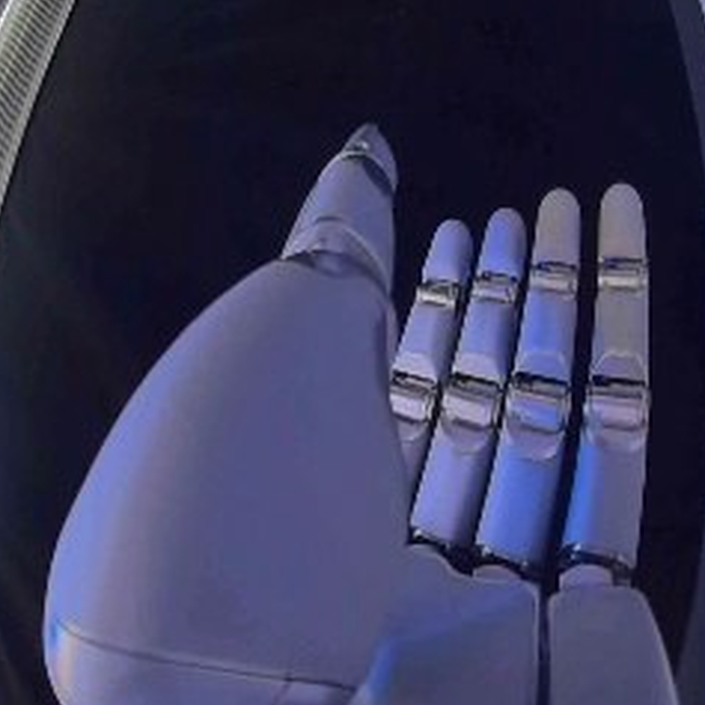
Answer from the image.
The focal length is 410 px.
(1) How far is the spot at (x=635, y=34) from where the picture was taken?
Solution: About 54.4cm.
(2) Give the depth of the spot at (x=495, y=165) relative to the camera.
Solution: About 57.2cm.
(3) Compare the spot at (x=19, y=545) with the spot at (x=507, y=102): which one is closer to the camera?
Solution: The spot at (x=507, y=102).
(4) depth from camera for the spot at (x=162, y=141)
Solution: About 75.4cm.
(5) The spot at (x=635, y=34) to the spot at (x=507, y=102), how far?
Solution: About 30.0cm.
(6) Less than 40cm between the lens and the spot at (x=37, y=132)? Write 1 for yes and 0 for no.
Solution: 0
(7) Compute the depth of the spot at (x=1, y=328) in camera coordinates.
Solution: About 81.0cm.
